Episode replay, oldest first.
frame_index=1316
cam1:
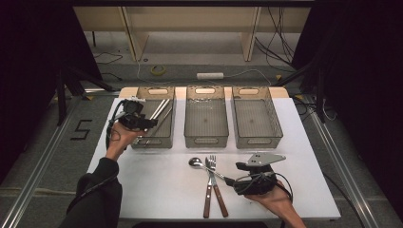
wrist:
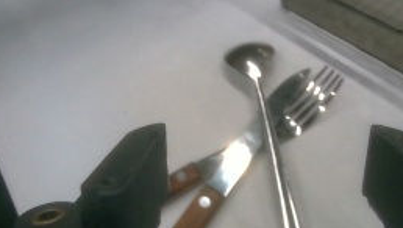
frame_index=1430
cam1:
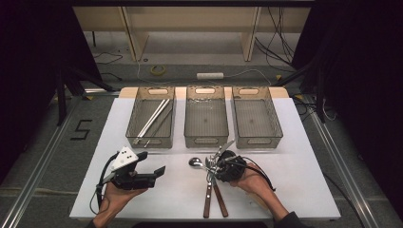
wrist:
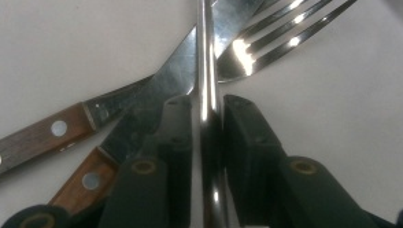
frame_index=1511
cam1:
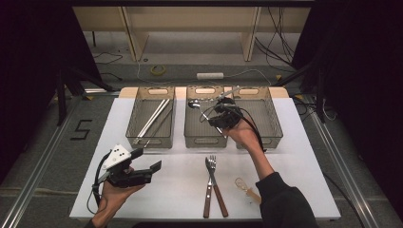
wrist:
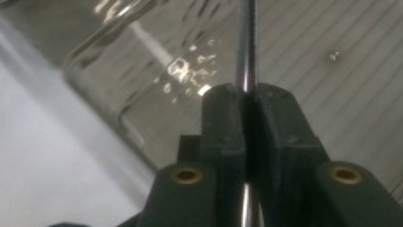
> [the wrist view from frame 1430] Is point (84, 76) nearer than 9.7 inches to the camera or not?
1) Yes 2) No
1) Yes
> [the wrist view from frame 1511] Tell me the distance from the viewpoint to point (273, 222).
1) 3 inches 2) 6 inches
1) 3 inches
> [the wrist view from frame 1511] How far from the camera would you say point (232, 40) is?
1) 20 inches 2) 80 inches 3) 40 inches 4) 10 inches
4) 10 inches
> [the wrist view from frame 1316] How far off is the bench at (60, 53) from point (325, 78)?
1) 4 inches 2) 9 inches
2) 9 inches
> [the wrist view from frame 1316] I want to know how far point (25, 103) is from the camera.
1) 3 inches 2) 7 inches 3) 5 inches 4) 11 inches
4) 11 inches
